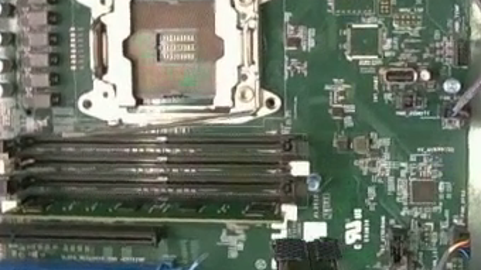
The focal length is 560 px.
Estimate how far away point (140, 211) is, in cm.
28.1
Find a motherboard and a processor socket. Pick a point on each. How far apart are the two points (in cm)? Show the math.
Motherboard: pixel (143, 86), depth ≈ 28.1 cm
Processor socket: pixel (176, 34), depth ≈ 27.8 cm
Offset in the image plane ≈ 3.1 cm
Depth offset = 28.1 − 27.8 = 0.3 cm
Total distance = √(offset in the image plane² + depth offset²) = √(3.1² + 0.3²) = 3.1 cm
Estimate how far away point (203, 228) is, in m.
0.287
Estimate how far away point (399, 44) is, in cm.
27.3
